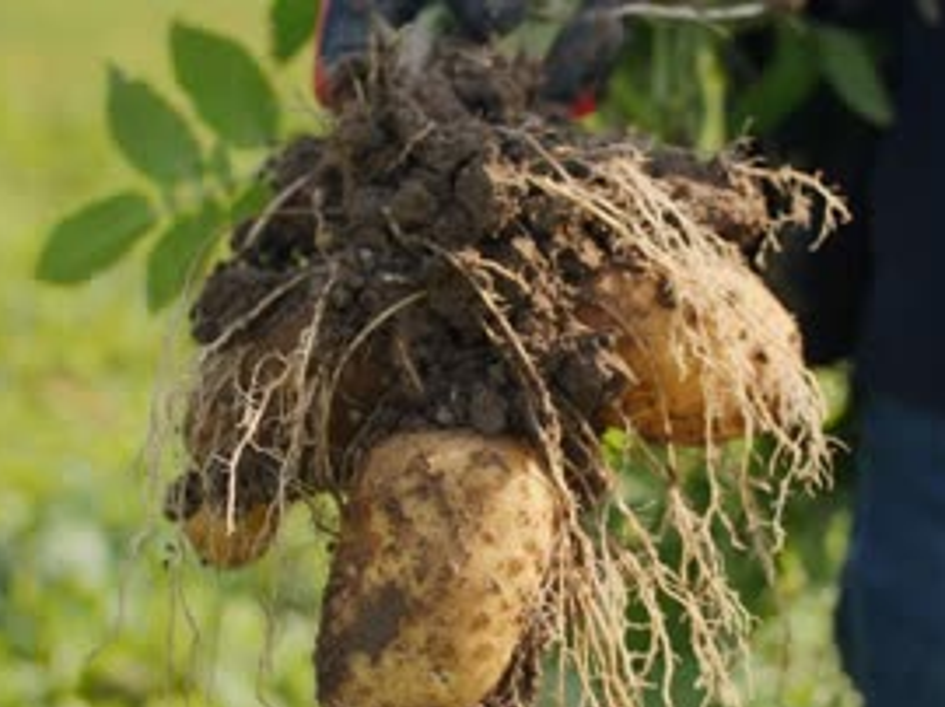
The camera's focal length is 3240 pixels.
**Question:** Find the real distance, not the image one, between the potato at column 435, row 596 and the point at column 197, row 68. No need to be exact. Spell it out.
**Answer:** Ten inches.

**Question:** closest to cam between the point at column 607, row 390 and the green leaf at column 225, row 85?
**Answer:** The point at column 607, row 390.

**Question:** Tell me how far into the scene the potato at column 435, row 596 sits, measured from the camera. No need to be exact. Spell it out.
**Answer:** Thirty-four inches.

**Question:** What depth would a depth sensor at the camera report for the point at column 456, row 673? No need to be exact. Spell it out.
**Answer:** Thirty-four inches.

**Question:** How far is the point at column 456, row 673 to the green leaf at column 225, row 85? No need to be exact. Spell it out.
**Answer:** Ten inches.

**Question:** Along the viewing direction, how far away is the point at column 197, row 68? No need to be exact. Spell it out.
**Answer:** Forty-one inches.

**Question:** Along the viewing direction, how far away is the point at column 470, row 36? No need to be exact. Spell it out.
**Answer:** Thirty-eight inches.

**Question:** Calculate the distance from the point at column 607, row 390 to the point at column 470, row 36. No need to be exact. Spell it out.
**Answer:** Five inches.

